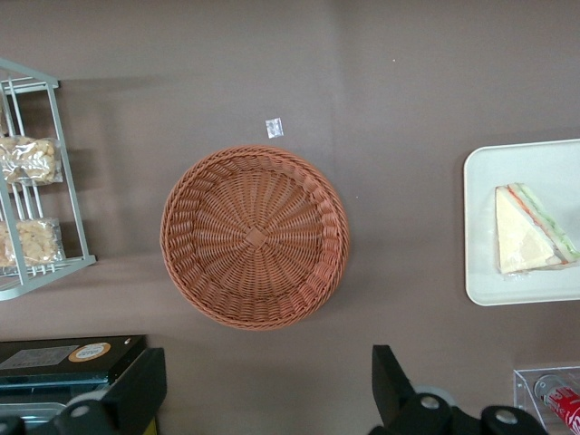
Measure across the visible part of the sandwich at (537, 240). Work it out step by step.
Real size ≈ 12.4 cm
Opposite edges: (532, 192), (540, 268)
Apparent size = √((540 − 532)² + (268 − 192)²) = 76 px
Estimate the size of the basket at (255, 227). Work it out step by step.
Real size ≈ 29.4 cm
Opposite edges: (160, 237), (348, 237)
Apparent size = 348 − 160 = 188 px
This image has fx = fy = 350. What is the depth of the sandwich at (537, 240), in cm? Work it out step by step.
Distance from the camera = focal length × real size ÷ apparent size = 350 × 12.4 ÷ 76 = 57.1 cm
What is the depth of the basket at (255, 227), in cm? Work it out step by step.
Distance from the camera = focal length × real size ÷ apparent size = 350 × 29.4 ÷ 188 = 54.7 cm
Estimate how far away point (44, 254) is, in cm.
52.1
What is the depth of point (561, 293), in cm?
59.1
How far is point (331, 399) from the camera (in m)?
0.64
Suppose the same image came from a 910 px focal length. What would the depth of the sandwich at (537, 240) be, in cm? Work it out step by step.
Distance from the camera = focal length × real size ÷ apparent size = 910 × 12.4 ÷ 76 = 148.5 cm
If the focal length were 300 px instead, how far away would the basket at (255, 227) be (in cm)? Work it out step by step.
Distance from the camera = focal length × real size ÷ apparent size = 300 × 29.4 ÷ 188 = 46.9 cm
